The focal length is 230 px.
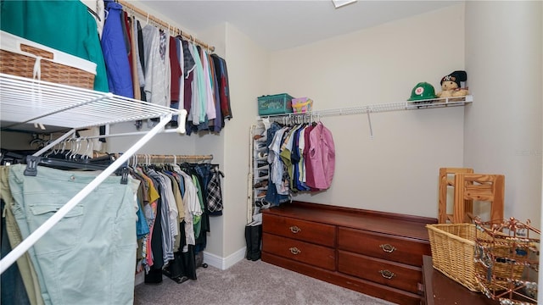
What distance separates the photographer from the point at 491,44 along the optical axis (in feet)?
4.39

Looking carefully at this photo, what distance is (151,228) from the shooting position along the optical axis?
5.23 ft

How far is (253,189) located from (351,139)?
1.24 meters

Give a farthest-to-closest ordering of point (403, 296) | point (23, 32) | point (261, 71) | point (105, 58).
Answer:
point (261, 71) > point (403, 296) > point (105, 58) > point (23, 32)

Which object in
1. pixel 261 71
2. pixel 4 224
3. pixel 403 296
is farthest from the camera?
pixel 261 71

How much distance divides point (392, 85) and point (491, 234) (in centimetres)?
187

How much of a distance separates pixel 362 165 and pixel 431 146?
2.08 ft

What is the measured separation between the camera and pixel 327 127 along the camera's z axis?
2.67 metres

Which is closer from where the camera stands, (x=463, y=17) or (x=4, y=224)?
(x=4, y=224)

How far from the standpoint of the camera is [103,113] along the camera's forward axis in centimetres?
93

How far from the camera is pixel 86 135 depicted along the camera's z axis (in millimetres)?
1356

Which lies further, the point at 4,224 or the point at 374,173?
the point at 374,173

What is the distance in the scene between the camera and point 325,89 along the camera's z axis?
270 cm

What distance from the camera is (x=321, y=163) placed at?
2.40m

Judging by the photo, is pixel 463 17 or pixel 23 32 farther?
pixel 463 17

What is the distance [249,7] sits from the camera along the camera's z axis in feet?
6.89

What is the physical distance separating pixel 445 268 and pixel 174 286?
196 centimetres

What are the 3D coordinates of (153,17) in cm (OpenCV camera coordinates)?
(-98, -112, 192)

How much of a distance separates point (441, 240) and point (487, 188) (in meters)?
0.36

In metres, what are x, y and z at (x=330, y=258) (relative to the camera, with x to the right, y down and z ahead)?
(0.53, 0.95, 2.06)

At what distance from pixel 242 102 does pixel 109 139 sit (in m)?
1.28

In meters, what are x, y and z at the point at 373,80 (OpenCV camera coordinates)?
(1.08, -0.76, 2.43)

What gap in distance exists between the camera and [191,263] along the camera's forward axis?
6.76 ft
